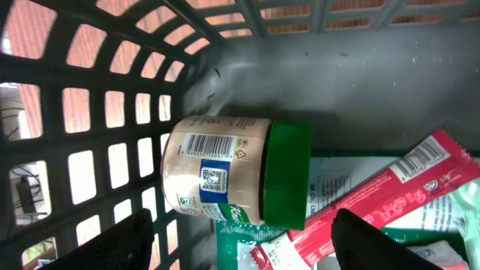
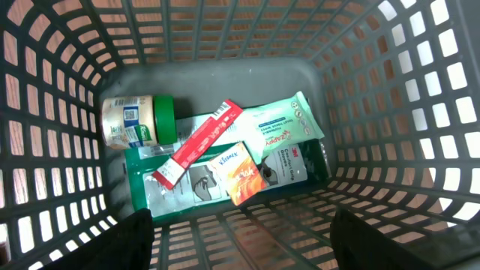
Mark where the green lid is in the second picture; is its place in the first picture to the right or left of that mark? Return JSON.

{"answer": "right"}

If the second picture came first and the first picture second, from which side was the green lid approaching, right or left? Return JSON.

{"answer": "left"}

